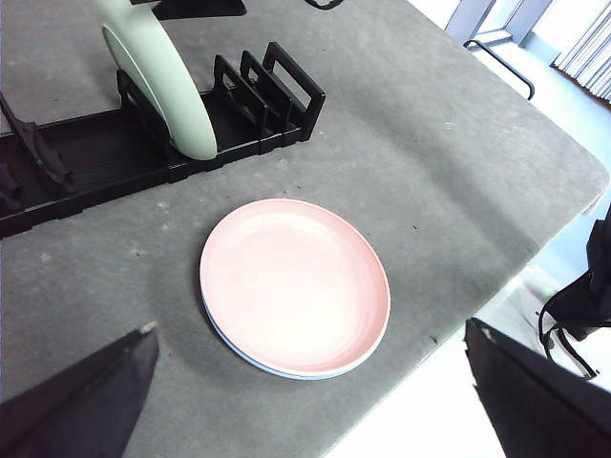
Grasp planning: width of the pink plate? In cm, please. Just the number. 19.9
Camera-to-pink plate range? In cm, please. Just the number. 45.9
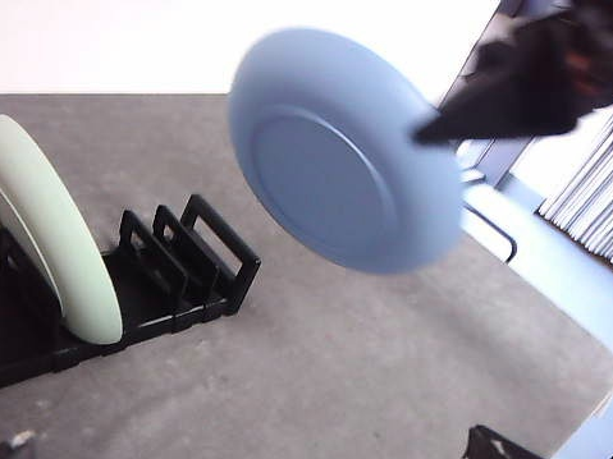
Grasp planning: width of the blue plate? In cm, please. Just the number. 18.7
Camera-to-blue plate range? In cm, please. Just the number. 36.3
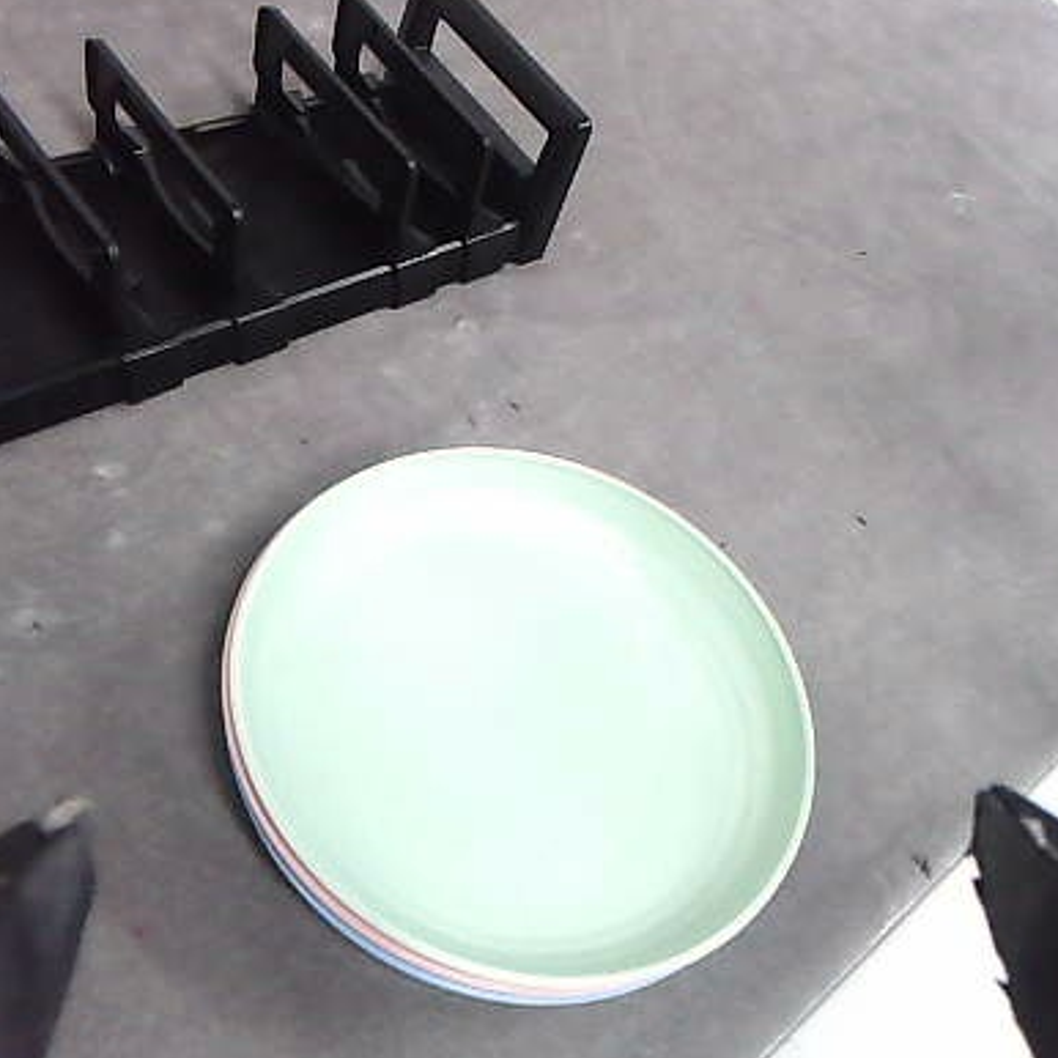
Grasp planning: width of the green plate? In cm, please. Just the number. 20.2
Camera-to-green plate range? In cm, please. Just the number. 44.9
